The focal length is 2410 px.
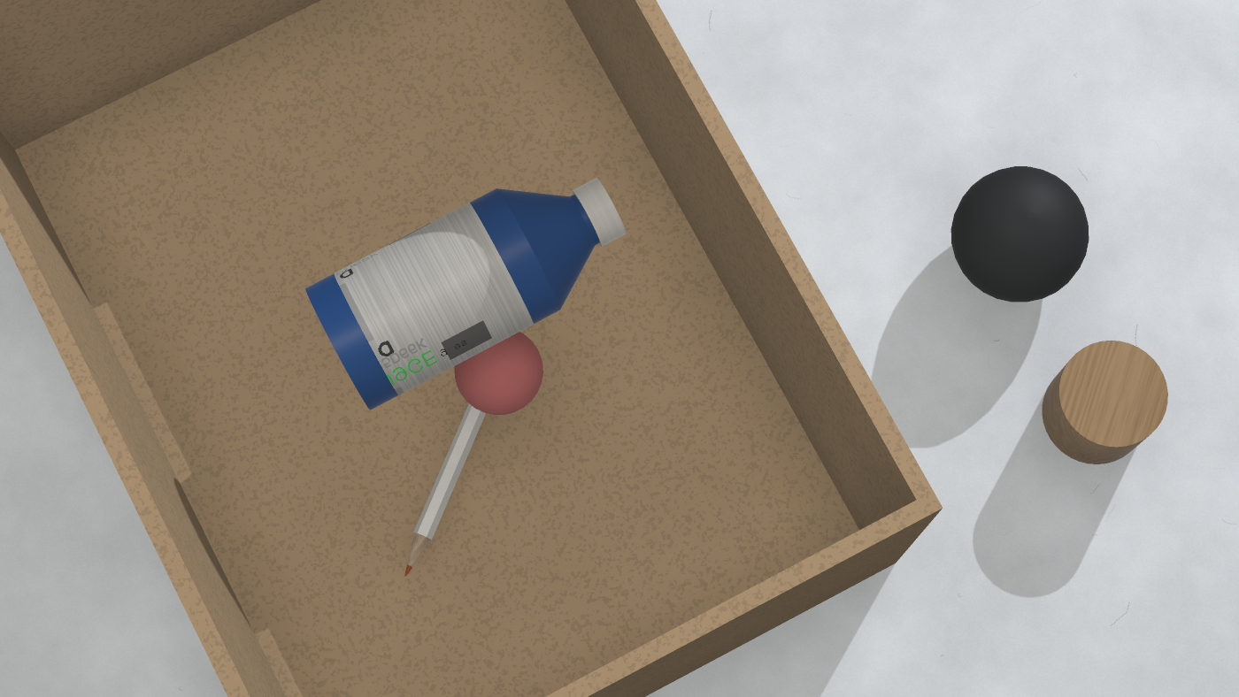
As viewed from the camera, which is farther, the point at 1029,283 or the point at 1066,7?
the point at 1066,7

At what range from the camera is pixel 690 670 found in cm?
115.8

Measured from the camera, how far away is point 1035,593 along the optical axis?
46.35 inches

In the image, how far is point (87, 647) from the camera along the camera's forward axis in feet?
3.835

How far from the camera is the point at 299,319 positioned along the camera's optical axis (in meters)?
1.203

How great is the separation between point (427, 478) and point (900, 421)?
9.26 inches

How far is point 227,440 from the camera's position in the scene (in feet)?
3.901

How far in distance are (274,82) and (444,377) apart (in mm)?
178

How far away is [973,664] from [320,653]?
1.036 ft

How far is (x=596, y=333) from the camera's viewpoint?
1.202 meters

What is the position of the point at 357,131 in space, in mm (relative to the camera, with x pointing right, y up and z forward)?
(-133, 110, 1225)

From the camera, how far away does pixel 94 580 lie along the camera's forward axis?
3.859 ft

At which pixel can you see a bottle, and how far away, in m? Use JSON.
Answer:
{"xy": [459, 285], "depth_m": 1.103}

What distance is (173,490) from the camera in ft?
3.713

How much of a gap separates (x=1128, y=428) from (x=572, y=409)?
270 mm

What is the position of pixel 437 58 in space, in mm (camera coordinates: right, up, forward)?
(-93, 148, 1234)

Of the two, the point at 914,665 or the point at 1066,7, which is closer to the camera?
the point at 914,665

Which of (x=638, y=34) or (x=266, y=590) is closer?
(x=638, y=34)
